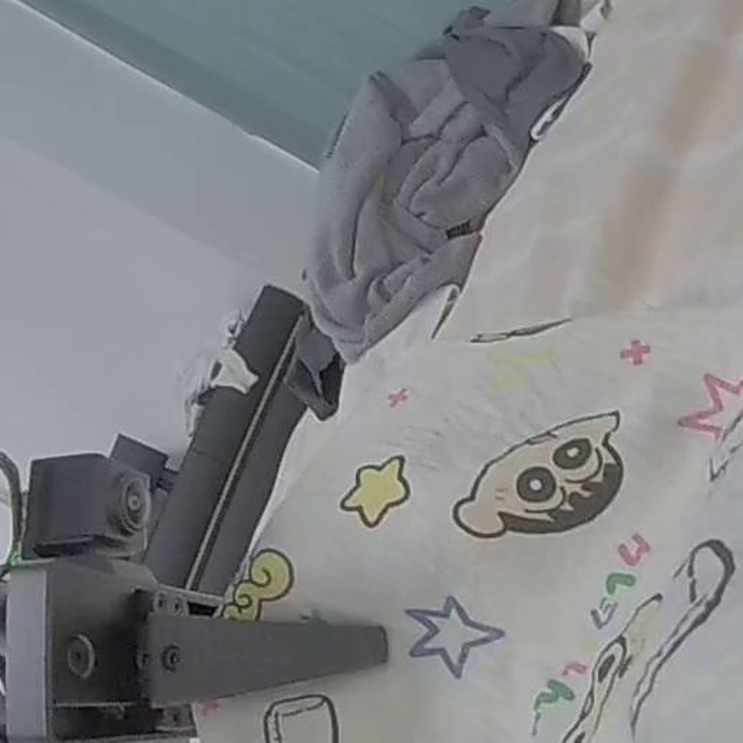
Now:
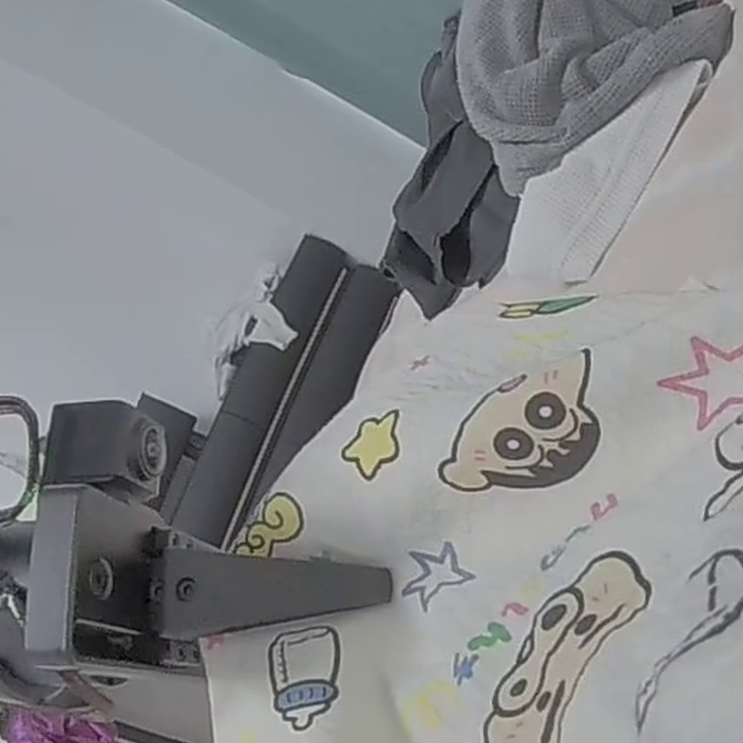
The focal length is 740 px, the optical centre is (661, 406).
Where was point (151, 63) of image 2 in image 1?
[119, 128]
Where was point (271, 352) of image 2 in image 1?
[235, 395]
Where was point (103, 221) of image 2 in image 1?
[80, 276]
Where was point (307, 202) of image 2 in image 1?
[265, 254]
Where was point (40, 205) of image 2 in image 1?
[22, 262]
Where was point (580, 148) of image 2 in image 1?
[376, 347]
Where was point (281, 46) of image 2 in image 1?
[239, 109]
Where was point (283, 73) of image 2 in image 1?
[241, 133]
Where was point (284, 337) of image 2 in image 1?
[247, 382]
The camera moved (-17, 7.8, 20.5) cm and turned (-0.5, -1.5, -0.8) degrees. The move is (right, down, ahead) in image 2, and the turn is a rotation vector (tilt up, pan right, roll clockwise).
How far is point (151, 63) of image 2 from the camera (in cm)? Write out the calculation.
Same point in image 1: (119, 128)
Lens distortion: too large to triangulate
Depth ≈ 183.4 cm
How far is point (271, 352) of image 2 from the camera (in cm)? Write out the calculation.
Same point in image 1: (235, 395)
Lens distortion: too large to triangulate
Depth ≈ 198.7 cm
